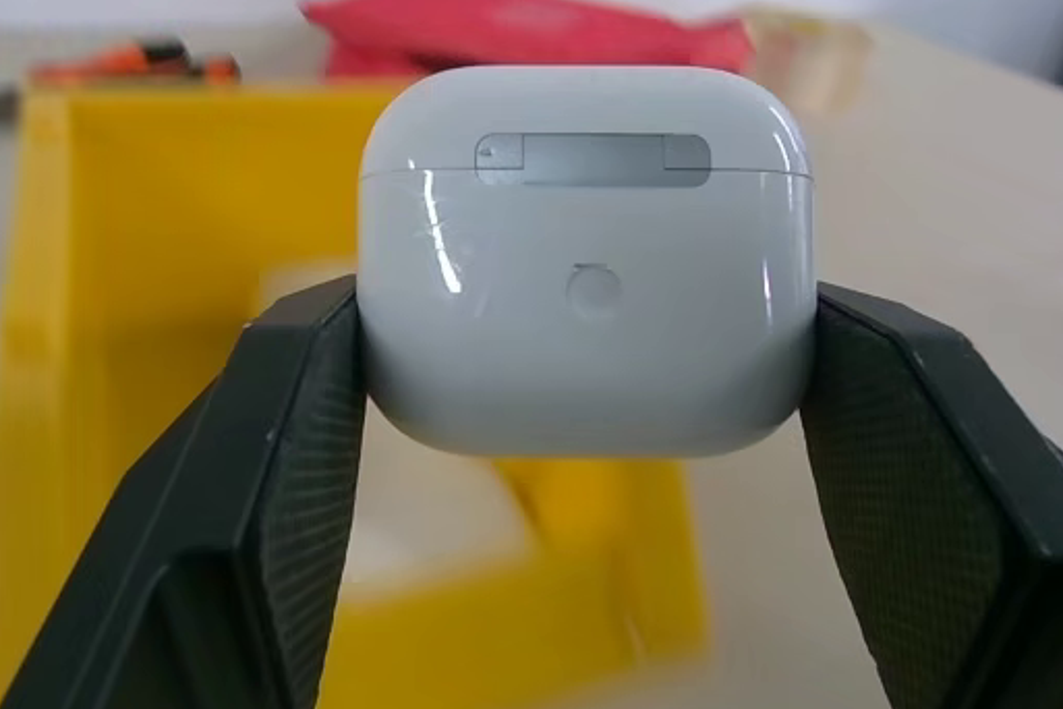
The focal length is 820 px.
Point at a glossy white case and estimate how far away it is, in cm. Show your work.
Position in the image: (581, 301)
Edge pixels: (359, 261), (811, 261)
Size in pixels = 811 - 359 = 452 px
Real size ~ 5.0 cm
Depth = focal length * real size / size in pixels = 820 * 5.0 / 452 = 9.1 cm
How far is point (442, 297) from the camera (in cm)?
8.8
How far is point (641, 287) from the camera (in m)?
0.088
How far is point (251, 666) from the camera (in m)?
0.062
